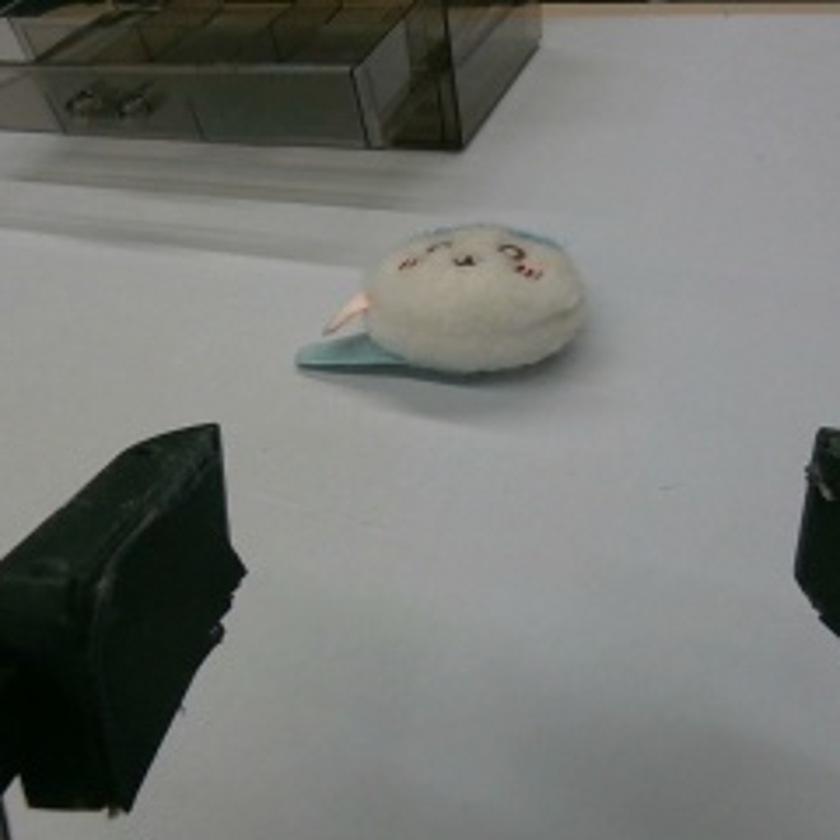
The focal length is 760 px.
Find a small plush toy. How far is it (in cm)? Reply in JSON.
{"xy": [467, 306], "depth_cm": 20.4}
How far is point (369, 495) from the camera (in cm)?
20.1
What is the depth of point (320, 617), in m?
0.176
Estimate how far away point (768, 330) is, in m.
0.230
